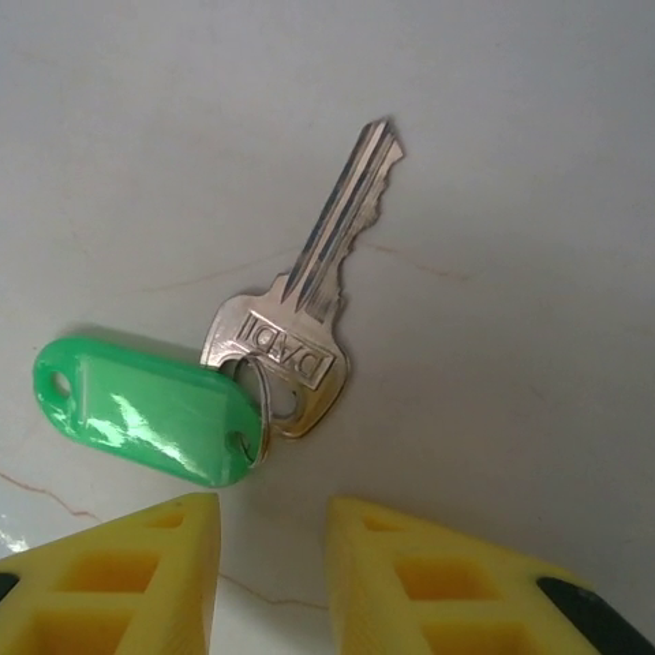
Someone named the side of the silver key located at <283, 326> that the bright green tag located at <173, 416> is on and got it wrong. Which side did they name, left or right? right
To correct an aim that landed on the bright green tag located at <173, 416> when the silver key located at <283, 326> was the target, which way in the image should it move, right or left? right
